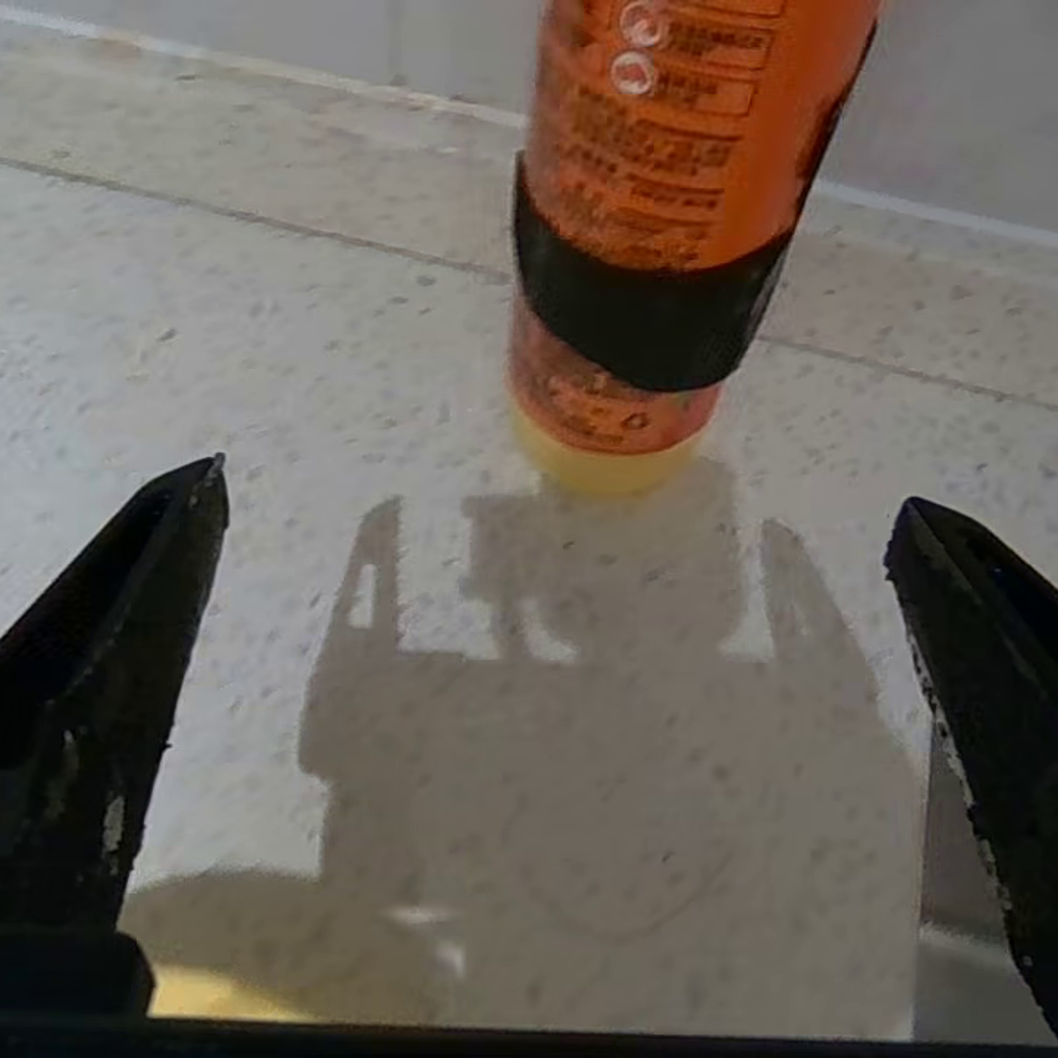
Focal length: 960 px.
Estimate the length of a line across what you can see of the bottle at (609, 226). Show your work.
Actual size ≈ 5.2 cm
Edge pixels: (515, 211), (783, 254)
Size in pixels = √((783 - 515)² + (254 - 211)²) = 271 px
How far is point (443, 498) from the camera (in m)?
0.243
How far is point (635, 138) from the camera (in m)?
0.152
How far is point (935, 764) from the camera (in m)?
0.212
